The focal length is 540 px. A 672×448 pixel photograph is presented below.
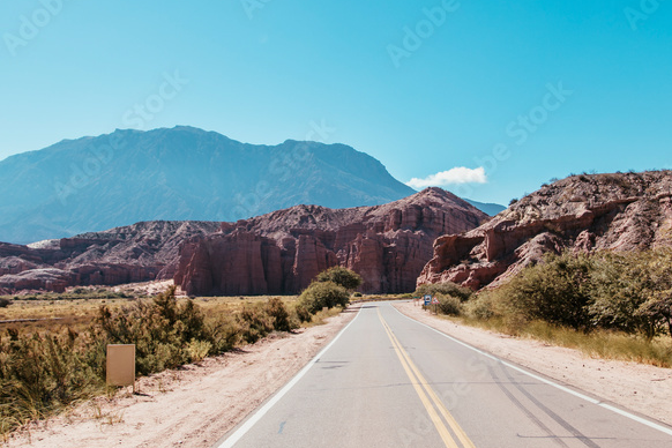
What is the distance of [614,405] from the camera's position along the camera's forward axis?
344 inches

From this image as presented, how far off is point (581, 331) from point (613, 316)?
3303 mm

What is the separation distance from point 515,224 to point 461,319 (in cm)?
2989

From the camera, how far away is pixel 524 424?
7498mm

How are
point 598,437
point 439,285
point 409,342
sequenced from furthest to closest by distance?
point 439,285 > point 409,342 > point 598,437

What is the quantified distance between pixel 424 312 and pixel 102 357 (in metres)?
38.4

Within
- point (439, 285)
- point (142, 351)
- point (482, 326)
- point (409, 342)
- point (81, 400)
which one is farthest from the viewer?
point (439, 285)

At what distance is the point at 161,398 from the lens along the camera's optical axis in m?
11.1

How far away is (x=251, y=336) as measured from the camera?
24.9m

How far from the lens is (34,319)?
43065 mm

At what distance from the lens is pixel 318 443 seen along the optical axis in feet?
22.9

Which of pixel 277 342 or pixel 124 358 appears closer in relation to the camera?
pixel 124 358

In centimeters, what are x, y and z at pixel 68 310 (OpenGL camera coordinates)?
(-2532, -807, -5441)

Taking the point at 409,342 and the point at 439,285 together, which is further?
the point at 439,285

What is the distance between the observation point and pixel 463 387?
10.7m

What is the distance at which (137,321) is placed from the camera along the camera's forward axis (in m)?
17.8

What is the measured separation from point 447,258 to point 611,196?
75.3 feet

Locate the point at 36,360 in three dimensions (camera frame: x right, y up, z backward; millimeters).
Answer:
(-6178, -2809, -11972)

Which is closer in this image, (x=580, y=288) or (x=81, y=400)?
(x=81, y=400)

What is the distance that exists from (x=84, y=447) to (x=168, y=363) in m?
7.68

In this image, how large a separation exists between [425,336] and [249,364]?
10.0 meters

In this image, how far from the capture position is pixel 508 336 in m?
24.3

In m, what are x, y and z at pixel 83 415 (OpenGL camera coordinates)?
(-4.18, -3.17, -9.64)
